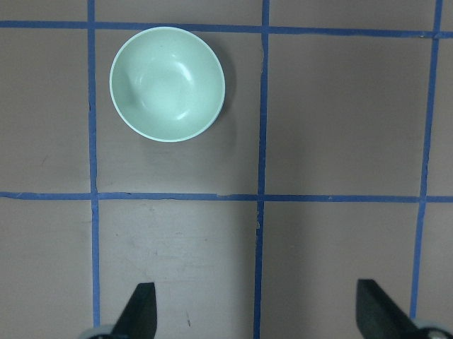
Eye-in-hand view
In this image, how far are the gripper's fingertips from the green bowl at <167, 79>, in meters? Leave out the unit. 0.358
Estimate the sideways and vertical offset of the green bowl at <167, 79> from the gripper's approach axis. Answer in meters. left: 0.099 and up: 0.149
